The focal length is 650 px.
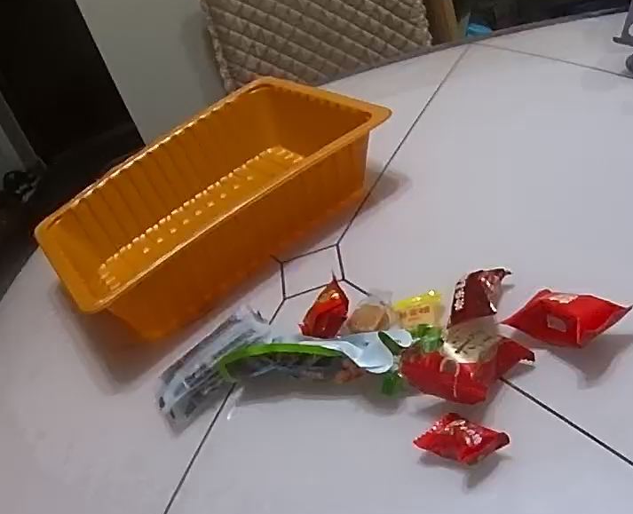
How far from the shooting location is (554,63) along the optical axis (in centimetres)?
66.4

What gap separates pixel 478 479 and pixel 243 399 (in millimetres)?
167

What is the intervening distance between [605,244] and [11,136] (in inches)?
130.02

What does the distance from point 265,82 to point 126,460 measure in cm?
40.0

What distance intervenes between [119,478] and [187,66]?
1364mm

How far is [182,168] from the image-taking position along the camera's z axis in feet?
2.116

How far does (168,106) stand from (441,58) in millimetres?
1058

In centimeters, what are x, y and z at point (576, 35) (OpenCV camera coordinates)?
(29.0, -27.4, 71.5)

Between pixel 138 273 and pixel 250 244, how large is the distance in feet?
0.323

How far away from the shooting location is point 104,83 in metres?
3.058

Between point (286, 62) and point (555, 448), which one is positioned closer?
point (555, 448)

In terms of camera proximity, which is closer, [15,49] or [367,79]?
[367,79]

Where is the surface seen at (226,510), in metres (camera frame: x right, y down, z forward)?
(-0.054, 0.140, 0.355)

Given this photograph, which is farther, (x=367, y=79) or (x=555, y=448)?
(x=367, y=79)

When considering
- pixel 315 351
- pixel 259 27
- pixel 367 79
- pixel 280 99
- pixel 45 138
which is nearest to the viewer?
pixel 315 351

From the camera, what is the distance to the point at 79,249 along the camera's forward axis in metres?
0.609

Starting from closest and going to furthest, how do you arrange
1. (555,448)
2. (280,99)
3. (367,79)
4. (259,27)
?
(555,448) < (280,99) < (367,79) < (259,27)

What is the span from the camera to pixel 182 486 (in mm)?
380

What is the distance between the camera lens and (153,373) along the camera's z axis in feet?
1.553

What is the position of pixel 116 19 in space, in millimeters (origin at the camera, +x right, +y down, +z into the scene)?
(-498, -593, 1506)

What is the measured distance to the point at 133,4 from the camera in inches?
58.71

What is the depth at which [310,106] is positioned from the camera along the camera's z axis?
1.971 feet

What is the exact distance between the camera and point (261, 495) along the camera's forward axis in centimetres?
35.4
